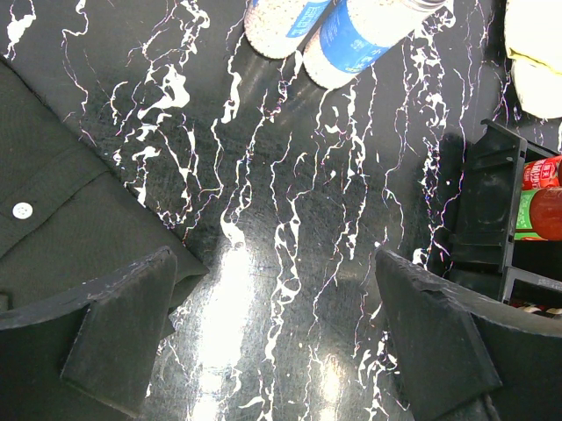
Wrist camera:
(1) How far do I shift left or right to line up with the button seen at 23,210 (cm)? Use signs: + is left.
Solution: 18.0
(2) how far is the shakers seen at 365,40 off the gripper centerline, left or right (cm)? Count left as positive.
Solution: -6.8
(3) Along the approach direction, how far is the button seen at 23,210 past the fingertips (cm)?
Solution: 7.2
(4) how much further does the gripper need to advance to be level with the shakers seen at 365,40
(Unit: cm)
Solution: 20.4
